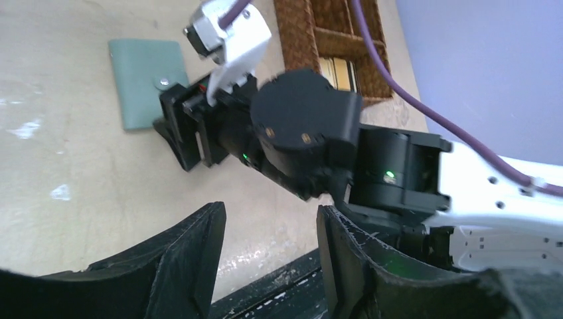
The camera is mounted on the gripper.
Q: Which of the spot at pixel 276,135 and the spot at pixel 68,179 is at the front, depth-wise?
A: the spot at pixel 276,135
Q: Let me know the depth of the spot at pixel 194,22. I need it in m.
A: roughly 0.208 m
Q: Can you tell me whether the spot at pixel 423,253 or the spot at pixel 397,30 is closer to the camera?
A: the spot at pixel 423,253
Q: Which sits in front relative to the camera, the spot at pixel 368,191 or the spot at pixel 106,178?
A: the spot at pixel 368,191
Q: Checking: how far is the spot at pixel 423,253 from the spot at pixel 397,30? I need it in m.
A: roughly 0.549 m
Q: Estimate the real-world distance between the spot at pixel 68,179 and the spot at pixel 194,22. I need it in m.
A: roughly 0.221 m
